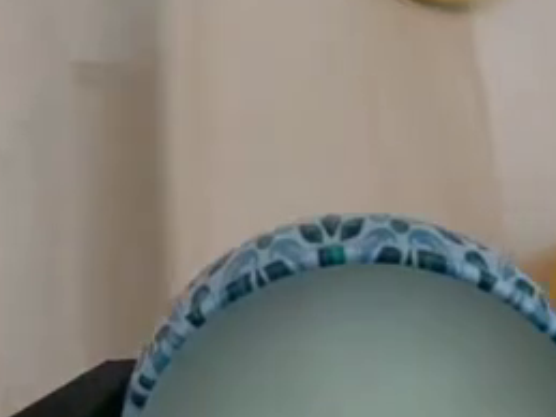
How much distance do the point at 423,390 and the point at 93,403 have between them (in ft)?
0.129

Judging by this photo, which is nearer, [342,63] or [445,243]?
[445,243]

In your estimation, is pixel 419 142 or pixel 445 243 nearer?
pixel 445 243

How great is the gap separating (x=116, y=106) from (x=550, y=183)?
21.8cm

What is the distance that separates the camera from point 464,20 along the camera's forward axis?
249 mm

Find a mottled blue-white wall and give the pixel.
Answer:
(142, 396)

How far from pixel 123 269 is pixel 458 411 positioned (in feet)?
0.903

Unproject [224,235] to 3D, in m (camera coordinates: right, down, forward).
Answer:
(-0.015, 0.008, 0.199)

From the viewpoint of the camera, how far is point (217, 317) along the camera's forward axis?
77 mm

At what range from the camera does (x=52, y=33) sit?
1.187 ft

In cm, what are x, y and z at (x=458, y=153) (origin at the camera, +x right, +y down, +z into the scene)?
(6.0, -1.8, 23.2)

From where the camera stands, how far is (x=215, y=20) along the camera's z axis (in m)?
0.219

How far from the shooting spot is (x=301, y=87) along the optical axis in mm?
221

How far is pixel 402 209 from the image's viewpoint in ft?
0.718

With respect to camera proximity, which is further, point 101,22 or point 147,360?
point 101,22

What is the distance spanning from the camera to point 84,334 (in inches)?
12.66

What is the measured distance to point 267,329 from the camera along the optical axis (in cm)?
7.7
